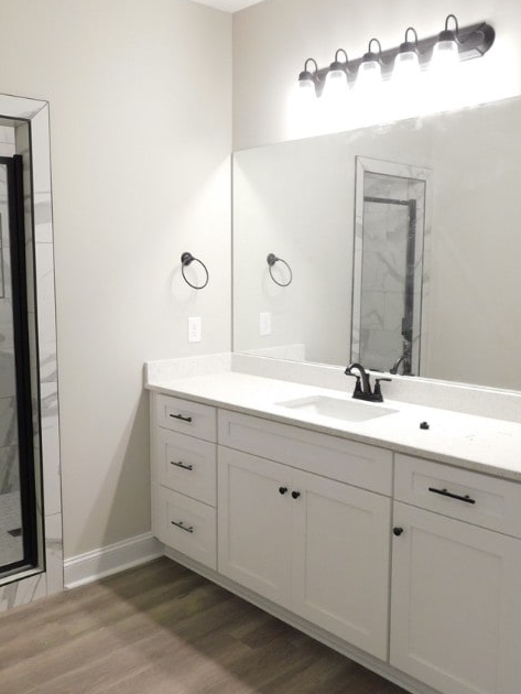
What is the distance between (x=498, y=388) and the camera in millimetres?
2355

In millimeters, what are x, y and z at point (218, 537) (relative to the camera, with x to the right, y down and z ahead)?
(-176, 794, 2763)

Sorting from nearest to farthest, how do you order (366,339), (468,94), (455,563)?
(455,563) < (468,94) < (366,339)

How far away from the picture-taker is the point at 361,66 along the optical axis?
8.48 ft

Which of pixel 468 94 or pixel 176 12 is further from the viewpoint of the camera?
pixel 176 12

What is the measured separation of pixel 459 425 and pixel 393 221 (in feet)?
2.82

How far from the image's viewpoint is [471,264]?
7.83 feet

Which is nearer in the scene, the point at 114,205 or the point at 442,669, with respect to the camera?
the point at 442,669

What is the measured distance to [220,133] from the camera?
128 inches

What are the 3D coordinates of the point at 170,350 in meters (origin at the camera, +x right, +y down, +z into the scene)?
(-0.43, 0.02, 3.16)

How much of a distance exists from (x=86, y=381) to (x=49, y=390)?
18 cm

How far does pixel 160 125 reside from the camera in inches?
119

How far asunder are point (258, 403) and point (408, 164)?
3.58ft

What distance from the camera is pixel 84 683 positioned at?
2242 mm

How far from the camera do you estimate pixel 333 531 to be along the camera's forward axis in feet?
7.46

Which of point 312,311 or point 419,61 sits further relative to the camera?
point 312,311

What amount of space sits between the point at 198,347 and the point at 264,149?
1.01 m

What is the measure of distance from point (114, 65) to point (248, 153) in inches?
29.7

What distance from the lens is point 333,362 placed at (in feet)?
9.62

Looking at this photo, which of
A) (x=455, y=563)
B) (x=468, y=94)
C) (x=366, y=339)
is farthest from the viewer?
(x=366, y=339)

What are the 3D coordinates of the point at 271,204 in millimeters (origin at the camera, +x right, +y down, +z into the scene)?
(52, -684, 3153)

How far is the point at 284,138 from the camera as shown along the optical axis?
3.06 metres

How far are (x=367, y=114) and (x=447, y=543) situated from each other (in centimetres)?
170
